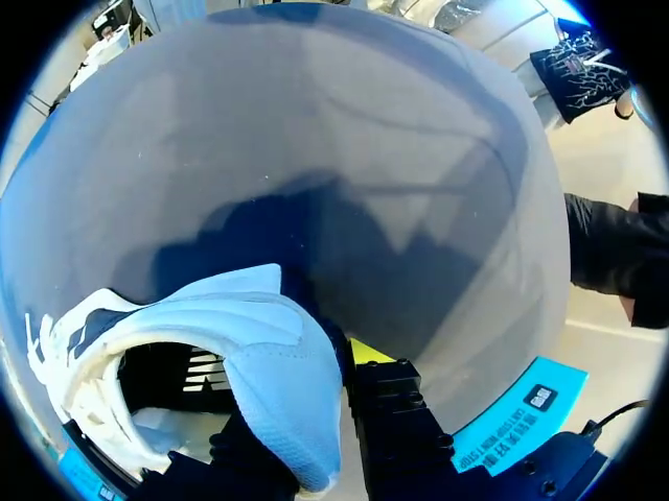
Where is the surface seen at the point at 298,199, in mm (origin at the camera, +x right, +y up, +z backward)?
(-24, 39, -149)

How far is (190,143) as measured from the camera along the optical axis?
0.127 meters

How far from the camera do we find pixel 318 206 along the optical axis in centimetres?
15.3

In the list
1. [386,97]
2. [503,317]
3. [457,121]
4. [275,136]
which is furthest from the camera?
[503,317]

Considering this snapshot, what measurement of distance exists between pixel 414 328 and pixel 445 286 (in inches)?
1.90

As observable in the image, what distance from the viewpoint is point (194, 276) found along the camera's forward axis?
132 mm

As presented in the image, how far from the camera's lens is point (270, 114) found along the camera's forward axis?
0.142 meters

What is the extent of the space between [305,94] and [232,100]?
0.061 metres

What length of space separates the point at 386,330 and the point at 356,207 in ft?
0.328

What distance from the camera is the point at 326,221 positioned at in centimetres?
15.5

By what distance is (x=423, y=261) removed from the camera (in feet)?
0.576

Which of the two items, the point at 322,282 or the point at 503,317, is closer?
the point at 322,282

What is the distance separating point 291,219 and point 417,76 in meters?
0.221

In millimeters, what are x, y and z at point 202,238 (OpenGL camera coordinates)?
(-90, 12, -133)

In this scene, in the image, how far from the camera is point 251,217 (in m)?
0.142

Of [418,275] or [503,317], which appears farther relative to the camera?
[503,317]

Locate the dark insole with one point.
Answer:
[172,376]

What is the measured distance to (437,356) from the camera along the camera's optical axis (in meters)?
0.184
